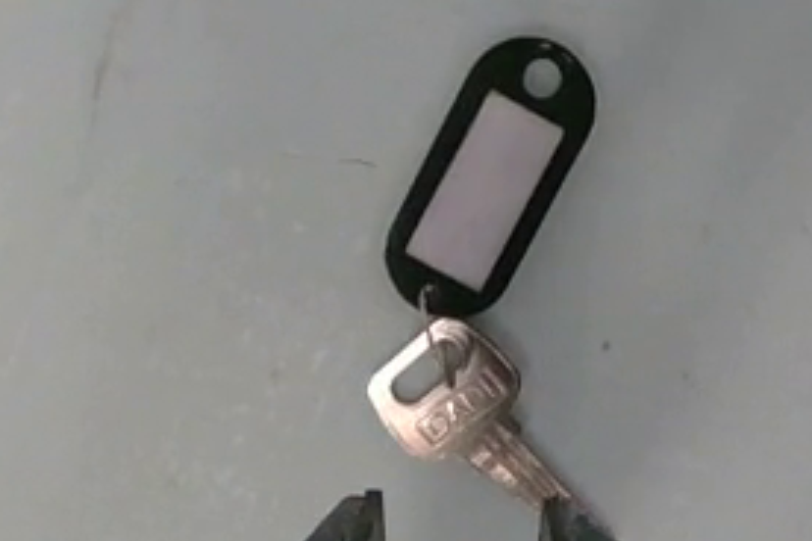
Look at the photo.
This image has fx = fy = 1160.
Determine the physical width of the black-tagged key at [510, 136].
0.022 metres
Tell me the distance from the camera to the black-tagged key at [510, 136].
0.193 metres
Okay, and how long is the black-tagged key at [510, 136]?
0.050 metres
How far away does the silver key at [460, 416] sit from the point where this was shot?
0.206 metres
